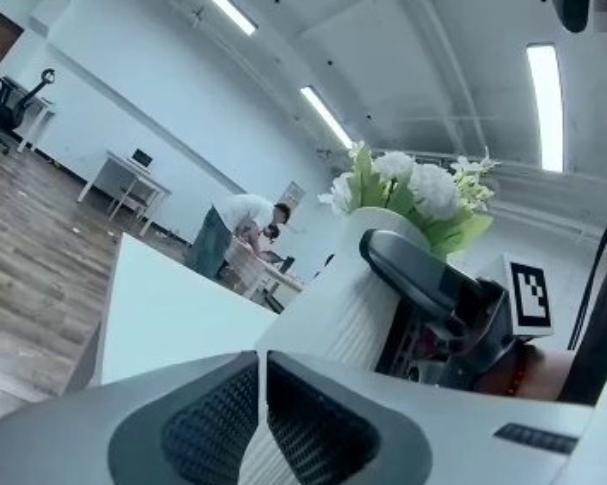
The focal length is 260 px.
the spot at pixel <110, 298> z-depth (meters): 0.3
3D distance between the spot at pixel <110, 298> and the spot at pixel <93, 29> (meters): 4.7
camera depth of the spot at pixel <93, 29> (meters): 2.3
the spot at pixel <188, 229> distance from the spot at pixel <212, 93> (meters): 2.4
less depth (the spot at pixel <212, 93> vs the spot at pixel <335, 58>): spot at pixel <335, 58>
